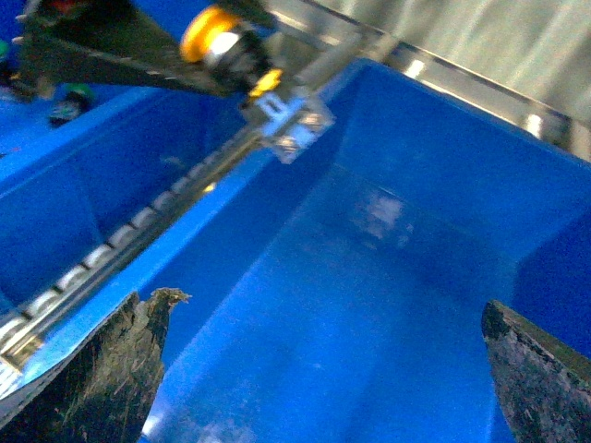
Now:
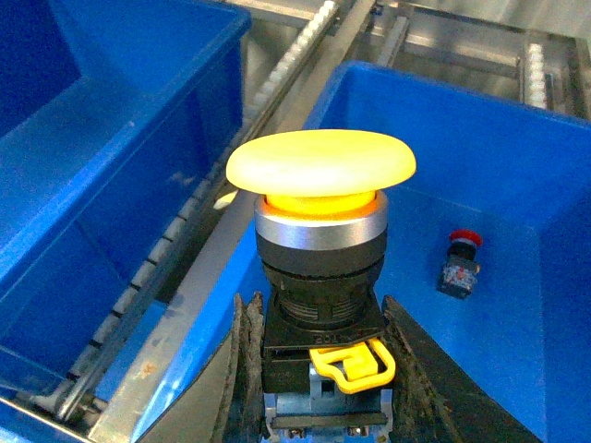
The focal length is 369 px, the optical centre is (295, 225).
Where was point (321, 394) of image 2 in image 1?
moved
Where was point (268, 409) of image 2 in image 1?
moved
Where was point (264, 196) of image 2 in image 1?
moved
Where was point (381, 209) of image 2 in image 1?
moved
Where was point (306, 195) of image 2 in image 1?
moved
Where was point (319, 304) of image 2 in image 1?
moved
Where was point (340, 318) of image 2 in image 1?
moved
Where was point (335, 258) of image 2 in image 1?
moved
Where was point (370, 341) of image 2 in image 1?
moved
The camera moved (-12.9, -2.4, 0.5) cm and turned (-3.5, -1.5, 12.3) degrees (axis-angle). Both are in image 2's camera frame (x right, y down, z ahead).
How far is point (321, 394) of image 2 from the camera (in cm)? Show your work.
In image 1: it moved, so can't triangulate
Depth ≈ 8.0 cm
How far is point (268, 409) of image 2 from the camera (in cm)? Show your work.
In image 1: it moved, so can't triangulate
Depth ≈ 8.2 cm
